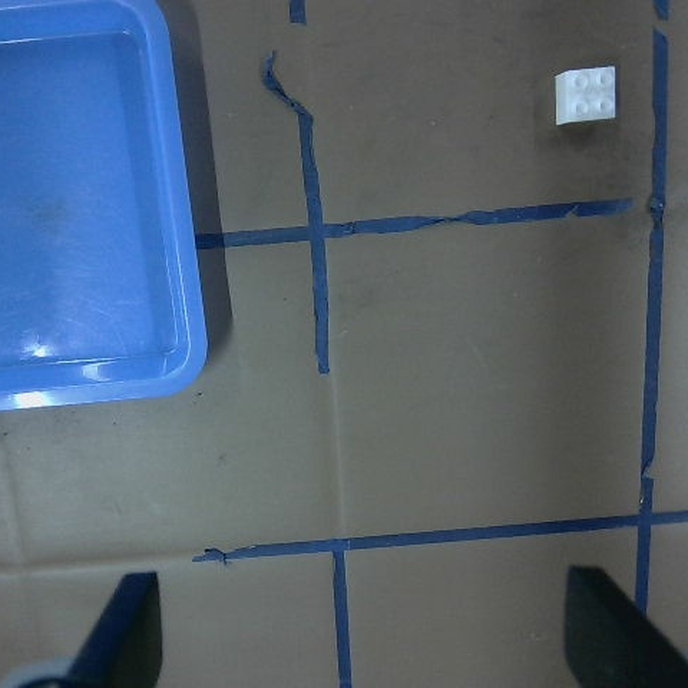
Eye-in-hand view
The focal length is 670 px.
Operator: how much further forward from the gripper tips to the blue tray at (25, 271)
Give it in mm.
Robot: About 315 millimeters
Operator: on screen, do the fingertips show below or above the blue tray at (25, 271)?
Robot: Below
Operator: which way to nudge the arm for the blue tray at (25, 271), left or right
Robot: Left
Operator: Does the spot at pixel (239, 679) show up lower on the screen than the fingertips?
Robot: Yes
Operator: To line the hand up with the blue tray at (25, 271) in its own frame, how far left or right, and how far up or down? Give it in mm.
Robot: Left by 212 millimeters and up by 74 millimeters
